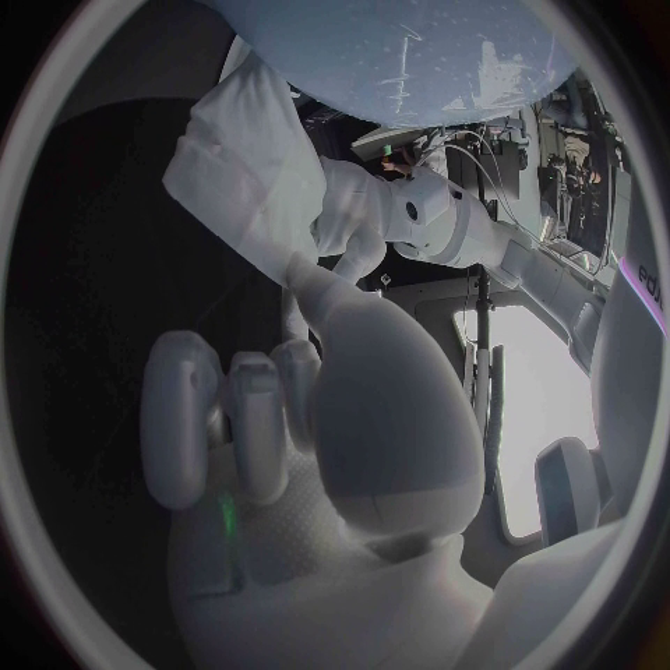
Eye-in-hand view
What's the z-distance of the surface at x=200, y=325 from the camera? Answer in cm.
46.2 cm
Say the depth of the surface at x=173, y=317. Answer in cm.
38.1 cm
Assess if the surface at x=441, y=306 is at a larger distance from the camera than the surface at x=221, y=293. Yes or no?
Yes
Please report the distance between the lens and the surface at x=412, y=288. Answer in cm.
267.5 cm
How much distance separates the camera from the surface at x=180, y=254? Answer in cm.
40.0 cm
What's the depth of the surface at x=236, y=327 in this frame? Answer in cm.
60.4 cm
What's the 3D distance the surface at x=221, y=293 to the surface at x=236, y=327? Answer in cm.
10.9 cm
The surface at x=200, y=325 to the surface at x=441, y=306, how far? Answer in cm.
245.5 cm
